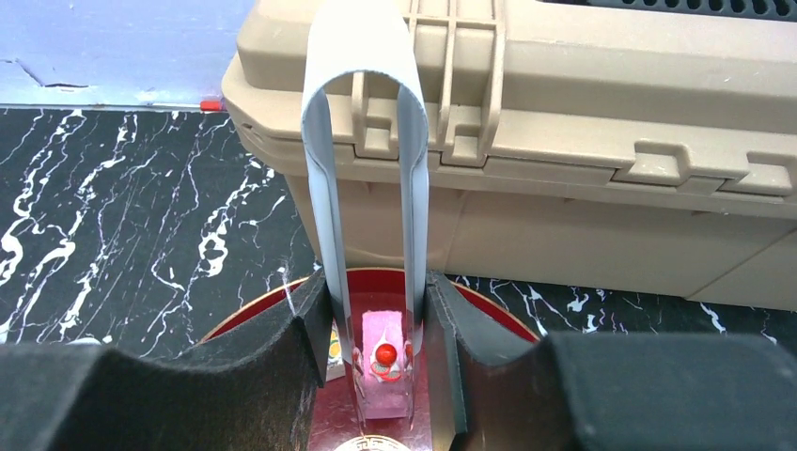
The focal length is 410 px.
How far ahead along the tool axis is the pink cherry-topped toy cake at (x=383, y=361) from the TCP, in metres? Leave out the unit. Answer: 0.020
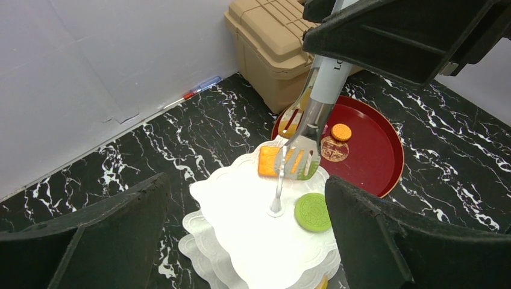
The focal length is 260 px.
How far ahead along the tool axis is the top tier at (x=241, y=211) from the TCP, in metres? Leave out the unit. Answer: 0.049
